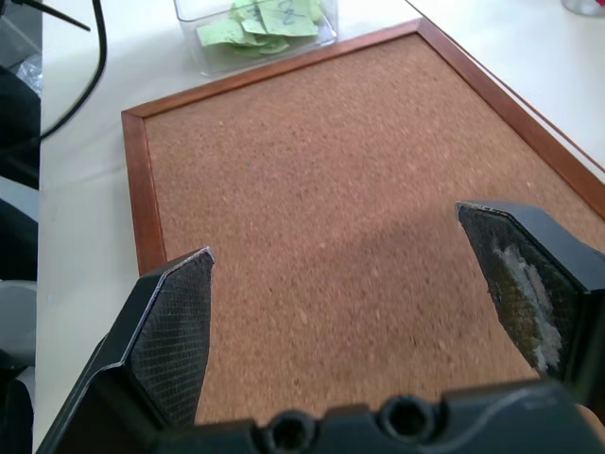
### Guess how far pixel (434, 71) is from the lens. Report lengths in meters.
Pixel (434, 71) sits about 0.317 meters away.

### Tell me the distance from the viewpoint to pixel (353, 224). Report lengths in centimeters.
Depth: 24.0 centimeters.

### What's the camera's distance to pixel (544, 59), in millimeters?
It's 322 millimeters away.

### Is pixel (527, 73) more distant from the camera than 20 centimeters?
yes

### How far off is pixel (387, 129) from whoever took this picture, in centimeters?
That's 28.4 centimeters.

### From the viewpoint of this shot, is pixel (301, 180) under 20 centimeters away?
no

